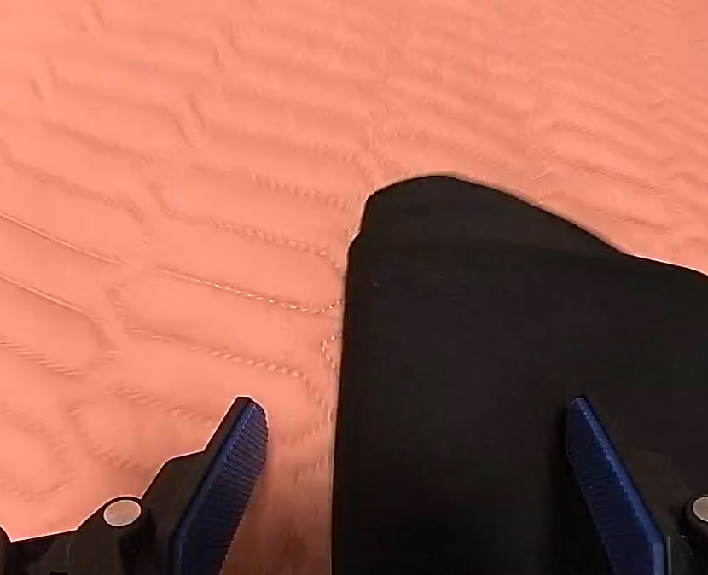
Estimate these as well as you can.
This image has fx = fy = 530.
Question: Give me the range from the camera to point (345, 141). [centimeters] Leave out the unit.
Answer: 18.0

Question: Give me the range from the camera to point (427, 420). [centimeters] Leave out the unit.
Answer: 13.8

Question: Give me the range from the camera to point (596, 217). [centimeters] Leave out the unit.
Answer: 18.7

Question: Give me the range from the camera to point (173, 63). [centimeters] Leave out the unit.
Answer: 18.2

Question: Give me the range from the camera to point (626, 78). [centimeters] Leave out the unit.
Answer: 23.2

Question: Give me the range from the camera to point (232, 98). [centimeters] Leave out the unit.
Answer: 17.9

